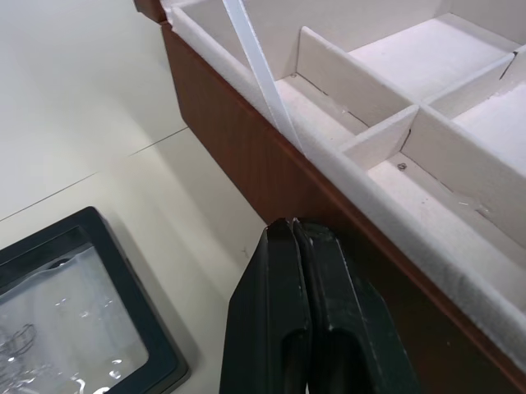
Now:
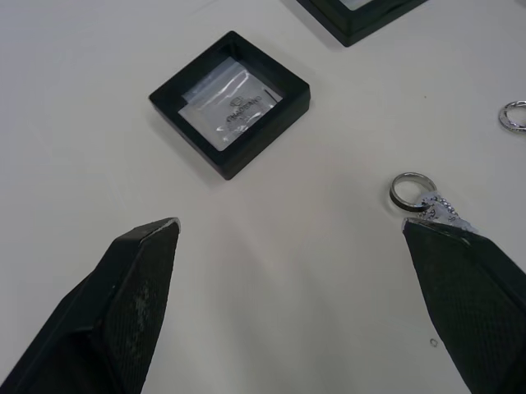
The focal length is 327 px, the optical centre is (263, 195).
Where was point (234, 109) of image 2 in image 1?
out of view
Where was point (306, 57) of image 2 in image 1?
out of view
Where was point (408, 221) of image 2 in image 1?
on the gripper
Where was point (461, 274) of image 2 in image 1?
on the gripper
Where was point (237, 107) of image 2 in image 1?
out of view
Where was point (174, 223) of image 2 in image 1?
on the gripper
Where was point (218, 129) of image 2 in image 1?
out of view
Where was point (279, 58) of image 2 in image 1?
out of view
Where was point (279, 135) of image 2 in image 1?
out of view
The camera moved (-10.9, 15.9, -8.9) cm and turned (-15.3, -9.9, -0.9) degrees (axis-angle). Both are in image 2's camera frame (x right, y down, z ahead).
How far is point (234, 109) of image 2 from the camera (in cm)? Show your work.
In image 1: out of view, so can't triangulate
Estimated depth ≈ 20.0 cm
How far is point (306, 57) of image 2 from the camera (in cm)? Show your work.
In image 1: out of view, so can't triangulate
Estimated depth ≈ 21.4 cm
